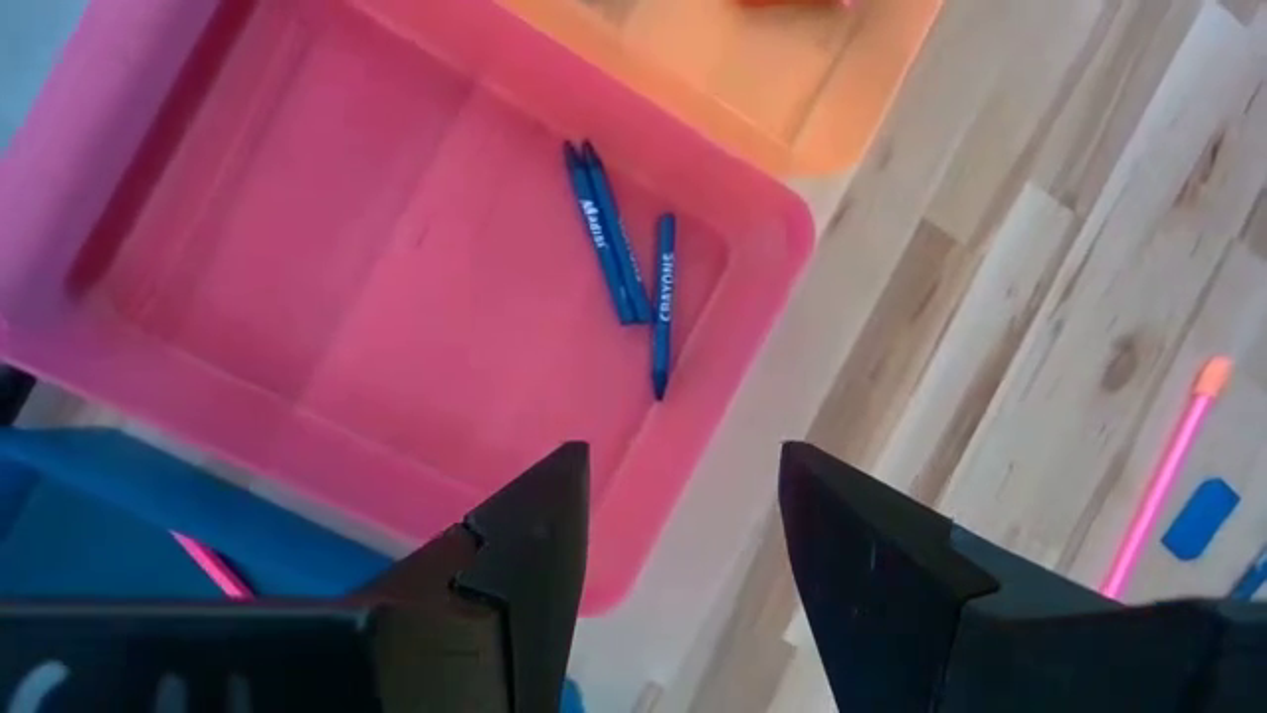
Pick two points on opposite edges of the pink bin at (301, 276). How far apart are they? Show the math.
True size ≈ 25.5 cm
Edge pixels: (47, 90), (732, 397)
Size in the image = √((732 − 47)² + (397 − 90)²) = 751 px
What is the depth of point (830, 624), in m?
0.086
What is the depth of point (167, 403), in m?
0.235
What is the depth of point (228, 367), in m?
0.278
